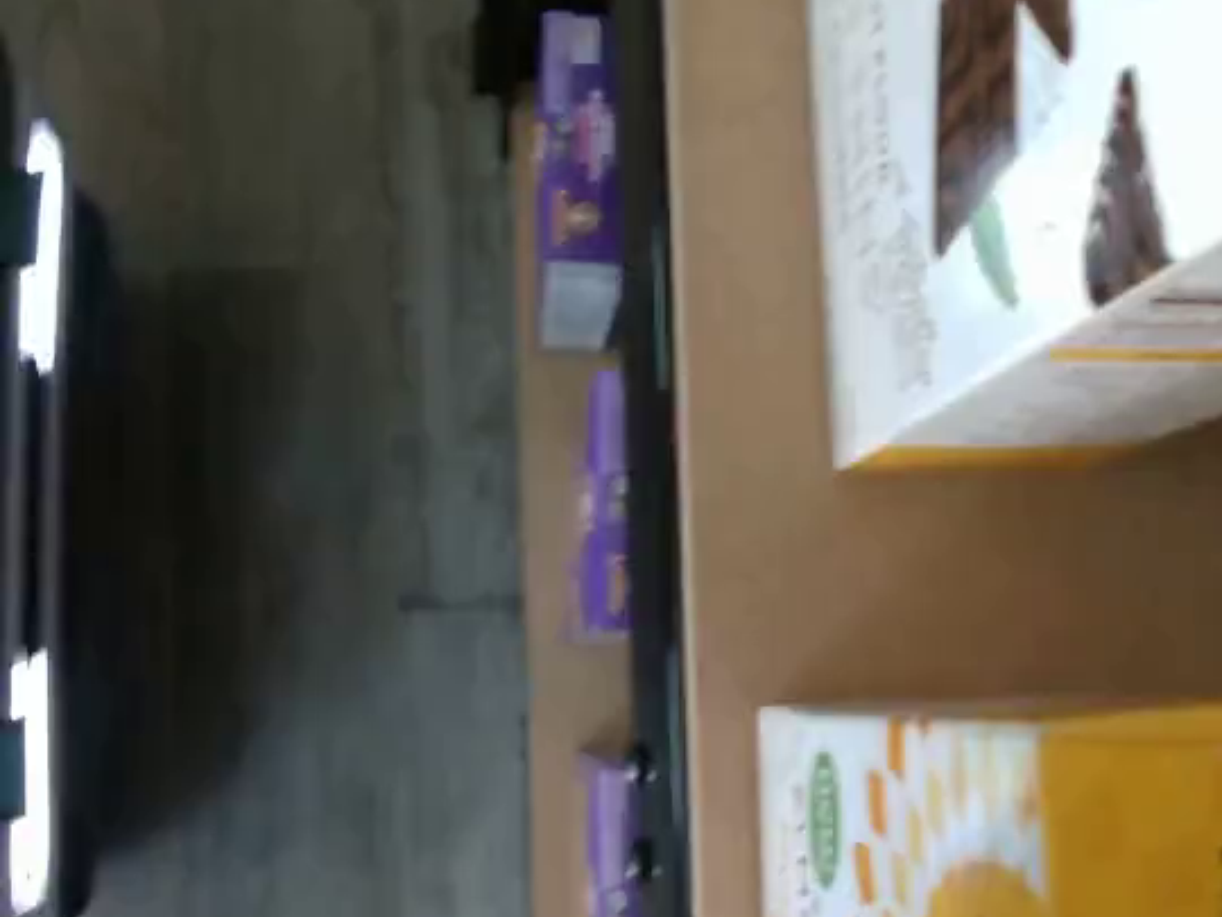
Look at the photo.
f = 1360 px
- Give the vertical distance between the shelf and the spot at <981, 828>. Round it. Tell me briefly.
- It's 12 cm up.
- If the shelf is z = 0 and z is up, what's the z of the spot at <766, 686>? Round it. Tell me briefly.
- It's 0 cm up.
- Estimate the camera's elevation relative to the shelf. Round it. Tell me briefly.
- The camera is at 25 cm.
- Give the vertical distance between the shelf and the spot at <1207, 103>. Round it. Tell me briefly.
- It's 14 cm up.
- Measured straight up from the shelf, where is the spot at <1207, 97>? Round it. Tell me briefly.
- It's 14 cm up.
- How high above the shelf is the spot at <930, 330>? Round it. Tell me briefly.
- It's 6 cm up.
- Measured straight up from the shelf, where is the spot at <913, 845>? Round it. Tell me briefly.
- Its height is 10 cm.
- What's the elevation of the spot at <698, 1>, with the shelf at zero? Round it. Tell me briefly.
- Its height is 0 cm.
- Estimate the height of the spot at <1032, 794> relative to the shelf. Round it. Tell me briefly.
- Its height is 13 cm.
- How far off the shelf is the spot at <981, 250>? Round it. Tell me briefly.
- It's 9 cm up.
